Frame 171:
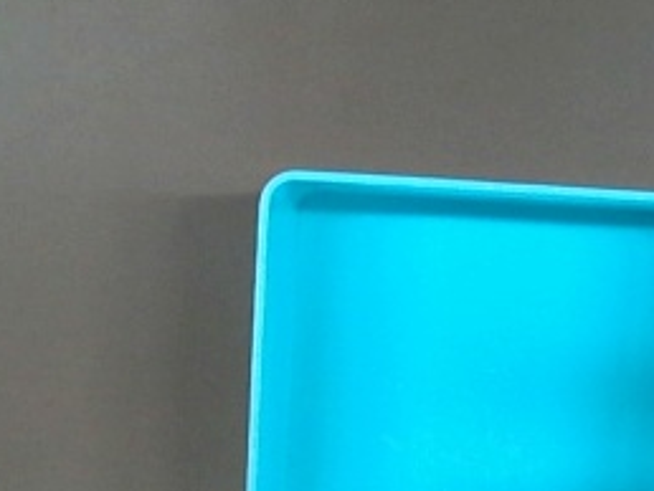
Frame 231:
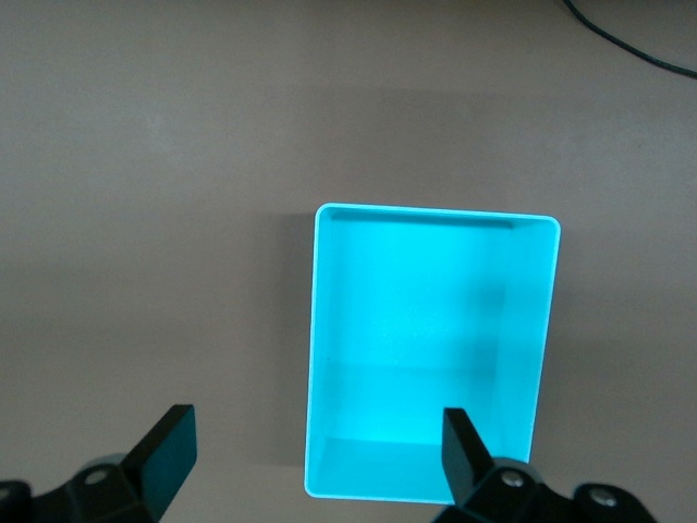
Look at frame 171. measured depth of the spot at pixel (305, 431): 0.52 m
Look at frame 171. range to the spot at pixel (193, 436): 0.52 m
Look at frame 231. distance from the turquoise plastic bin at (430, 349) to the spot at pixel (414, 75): 0.33 m
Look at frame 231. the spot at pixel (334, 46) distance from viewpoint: 0.48 m
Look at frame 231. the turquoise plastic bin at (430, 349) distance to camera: 0.53 m
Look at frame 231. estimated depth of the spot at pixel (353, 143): 0.49 m
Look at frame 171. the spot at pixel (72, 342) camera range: 0.52 m
